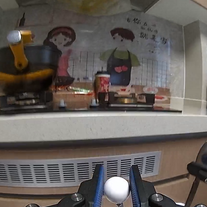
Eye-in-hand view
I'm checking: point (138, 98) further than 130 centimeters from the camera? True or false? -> False.
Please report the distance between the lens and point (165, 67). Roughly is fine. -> 101 centimeters.
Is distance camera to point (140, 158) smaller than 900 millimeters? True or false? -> True.
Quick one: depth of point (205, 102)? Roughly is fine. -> 87 centimeters.
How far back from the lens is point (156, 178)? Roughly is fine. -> 39 centimeters.
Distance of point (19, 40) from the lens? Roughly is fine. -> 27 centimeters.
